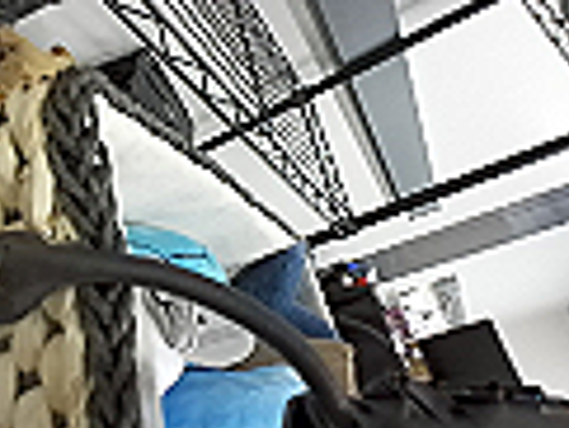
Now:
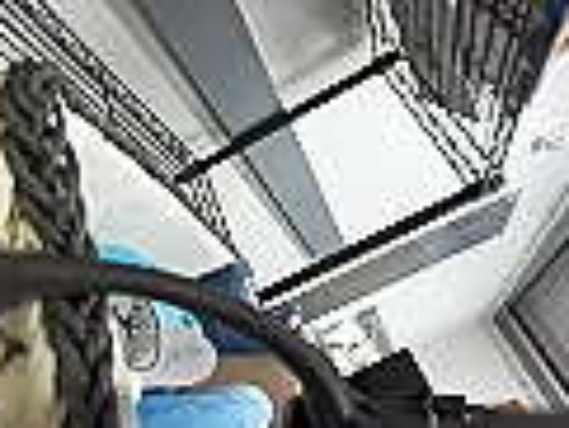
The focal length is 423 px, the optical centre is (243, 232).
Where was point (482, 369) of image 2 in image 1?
[564, 360]
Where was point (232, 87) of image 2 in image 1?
[352, 5]
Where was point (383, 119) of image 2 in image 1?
[505, 56]
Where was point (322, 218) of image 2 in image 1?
[418, 166]
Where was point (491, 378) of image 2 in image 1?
out of view
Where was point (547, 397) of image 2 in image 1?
out of view
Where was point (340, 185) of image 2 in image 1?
[444, 131]
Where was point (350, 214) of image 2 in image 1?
[448, 165]
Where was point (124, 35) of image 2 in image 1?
out of view
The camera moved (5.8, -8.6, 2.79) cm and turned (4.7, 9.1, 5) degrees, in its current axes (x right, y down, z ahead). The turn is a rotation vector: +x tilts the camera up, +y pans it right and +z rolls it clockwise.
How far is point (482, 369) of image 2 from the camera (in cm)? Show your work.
In image 1: (564, 360)
Lens distortion: small
Corrected for the turn = (564, 360) rotated by (-4.7, -9.1, -5) degrees = (485, 360)
Parallax in y = 360 - 369 = -9 px, too small to triangulate
Depth by eye: about 420.7 cm
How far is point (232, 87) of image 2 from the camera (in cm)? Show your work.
In image 1: (352, 5)
Lens distortion: small
Corrected for the turn = (352, 5) rotated by (-4.7, -9.1, -5) degrees = (263, 47)
Parallax in y = 47 - 87 = -40 px
Pixels from centre = 47 - 232 = -185 px
Depth = (focal length * move down - pixels from centre * move ahead) / parallax = (423 * (-8.6) - (-185) * 2.79) / (-40) = (-3637.8 - (-516.15)) / (-40) = -3121.65 / (-40) = 78.0 cm
